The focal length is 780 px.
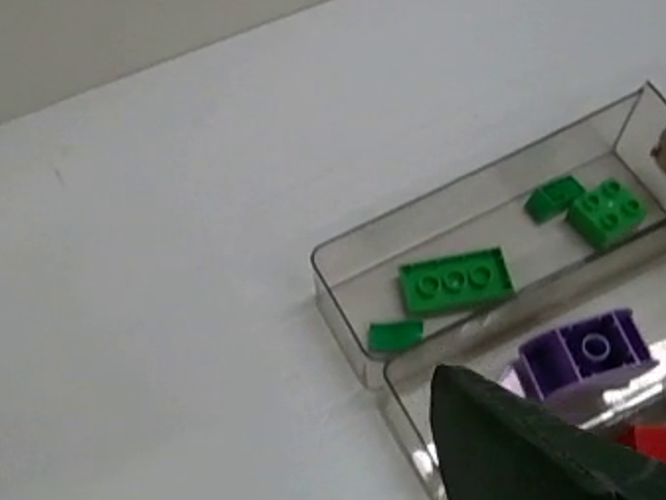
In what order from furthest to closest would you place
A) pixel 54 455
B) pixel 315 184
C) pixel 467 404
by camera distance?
pixel 315 184 → pixel 54 455 → pixel 467 404

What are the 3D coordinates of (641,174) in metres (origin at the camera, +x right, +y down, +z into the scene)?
(0.195, -0.047, 0.530)

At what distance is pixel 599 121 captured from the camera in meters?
0.508

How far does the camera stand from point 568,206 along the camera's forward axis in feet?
1.712

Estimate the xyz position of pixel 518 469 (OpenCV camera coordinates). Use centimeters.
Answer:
(2.5, 3.0, 10.7)

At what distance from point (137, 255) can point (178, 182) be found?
62 mm

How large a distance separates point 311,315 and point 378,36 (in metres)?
0.228

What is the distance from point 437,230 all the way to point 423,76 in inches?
4.95

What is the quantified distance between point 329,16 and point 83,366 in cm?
32.1

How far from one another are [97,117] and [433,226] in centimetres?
25.9

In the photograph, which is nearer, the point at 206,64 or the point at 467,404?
the point at 467,404

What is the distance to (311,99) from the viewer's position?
1.868ft

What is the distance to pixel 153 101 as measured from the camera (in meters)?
0.572

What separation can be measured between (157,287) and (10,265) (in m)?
0.108

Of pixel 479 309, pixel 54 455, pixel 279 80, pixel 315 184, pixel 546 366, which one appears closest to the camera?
pixel 546 366

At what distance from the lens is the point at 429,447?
17.56 inches

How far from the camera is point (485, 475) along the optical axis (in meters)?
0.121

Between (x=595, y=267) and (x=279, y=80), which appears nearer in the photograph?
(x=595, y=267)

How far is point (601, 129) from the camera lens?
20.38 inches

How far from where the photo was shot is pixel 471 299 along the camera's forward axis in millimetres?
483

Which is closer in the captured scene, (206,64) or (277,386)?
(277,386)

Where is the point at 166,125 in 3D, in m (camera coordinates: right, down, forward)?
(-0.122, -0.091, 0.562)

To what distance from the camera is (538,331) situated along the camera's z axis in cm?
48.4
